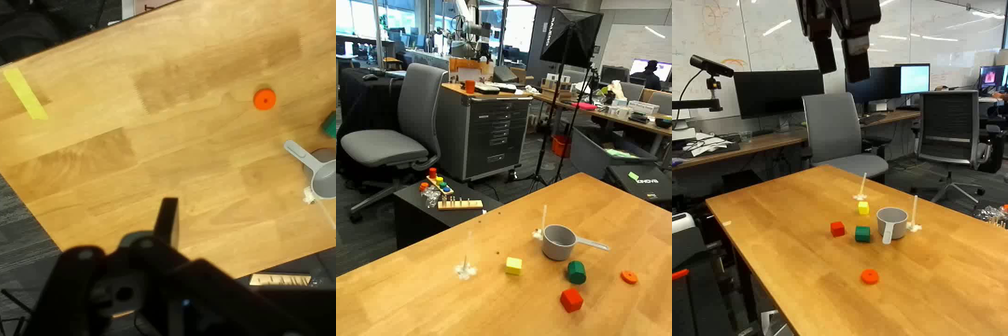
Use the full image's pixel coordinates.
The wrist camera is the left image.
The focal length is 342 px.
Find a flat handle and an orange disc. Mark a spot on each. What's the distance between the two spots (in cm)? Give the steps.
Flat handle: pixel (303, 154), depth ≈ 58.5 cm
Orange disc: pixel (264, 99), depth ≈ 57.6 cm
Gap in the image plane ≈ 11.6 cm
Depth gap = 58.5 - 57.6 = 0.9 cm
Straight-line distance = √(gap in the image plane² + depth gap²) = √(11.6² + 0.9²) = 11.6 cm
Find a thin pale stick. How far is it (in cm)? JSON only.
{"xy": [327, 214], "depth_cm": 69.9}
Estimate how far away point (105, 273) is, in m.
0.108
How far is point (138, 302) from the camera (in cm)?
11.6
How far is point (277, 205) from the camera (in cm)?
70.8
